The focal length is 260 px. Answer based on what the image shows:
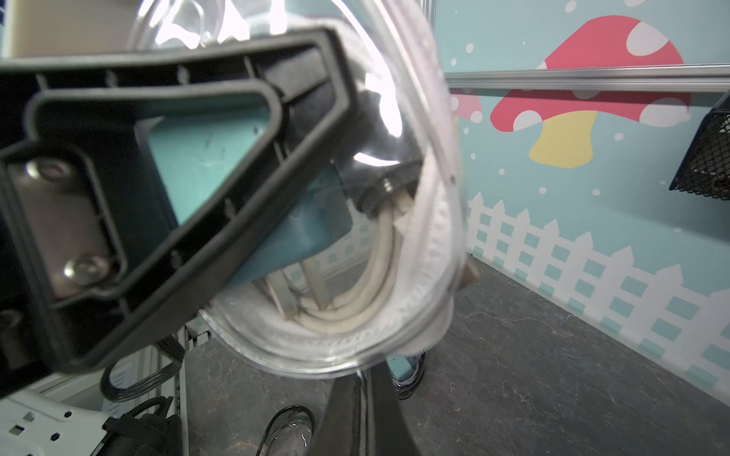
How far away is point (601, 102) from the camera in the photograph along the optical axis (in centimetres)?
44.0

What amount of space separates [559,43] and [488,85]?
0.131 metres

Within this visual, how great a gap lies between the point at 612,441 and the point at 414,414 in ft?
0.908

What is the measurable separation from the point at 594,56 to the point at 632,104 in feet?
0.317

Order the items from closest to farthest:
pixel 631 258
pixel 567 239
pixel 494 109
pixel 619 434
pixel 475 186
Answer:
1. pixel 619 434
2. pixel 631 258
3. pixel 567 239
4. pixel 494 109
5. pixel 475 186

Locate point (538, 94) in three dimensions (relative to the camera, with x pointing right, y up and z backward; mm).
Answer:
(364, 238, -515)

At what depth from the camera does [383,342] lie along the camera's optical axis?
0.068m

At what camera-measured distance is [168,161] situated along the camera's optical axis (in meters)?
0.064

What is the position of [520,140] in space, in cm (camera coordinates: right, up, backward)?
(36.2, 16.7, -57.1)

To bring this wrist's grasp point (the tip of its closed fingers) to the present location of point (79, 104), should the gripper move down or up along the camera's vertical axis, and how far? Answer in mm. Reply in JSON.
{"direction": "up", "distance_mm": 73}

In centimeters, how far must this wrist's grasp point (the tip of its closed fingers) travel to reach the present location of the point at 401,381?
40.3

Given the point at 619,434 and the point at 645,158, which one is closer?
the point at 619,434

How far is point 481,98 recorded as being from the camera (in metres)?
0.613

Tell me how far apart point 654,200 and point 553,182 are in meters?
0.149

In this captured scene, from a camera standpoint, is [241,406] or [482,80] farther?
[482,80]

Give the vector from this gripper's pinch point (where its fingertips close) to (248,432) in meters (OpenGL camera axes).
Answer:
(-0.177, -0.265, -0.311)

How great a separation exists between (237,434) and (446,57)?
2.831 feet

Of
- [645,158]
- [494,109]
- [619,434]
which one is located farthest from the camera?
[494,109]

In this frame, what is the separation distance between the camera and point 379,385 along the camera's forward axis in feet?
0.237

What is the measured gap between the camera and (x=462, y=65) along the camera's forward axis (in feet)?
2.063

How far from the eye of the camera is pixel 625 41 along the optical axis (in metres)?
0.397

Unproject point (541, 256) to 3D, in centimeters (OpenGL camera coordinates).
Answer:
(43.2, -7.8, -60.4)

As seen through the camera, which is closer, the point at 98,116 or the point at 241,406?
the point at 98,116

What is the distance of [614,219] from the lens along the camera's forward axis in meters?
0.472

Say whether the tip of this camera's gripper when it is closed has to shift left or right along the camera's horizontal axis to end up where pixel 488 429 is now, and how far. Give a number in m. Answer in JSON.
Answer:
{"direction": "right", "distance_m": 0.196}

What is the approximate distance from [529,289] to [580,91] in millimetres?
396

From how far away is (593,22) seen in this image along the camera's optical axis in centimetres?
42.1
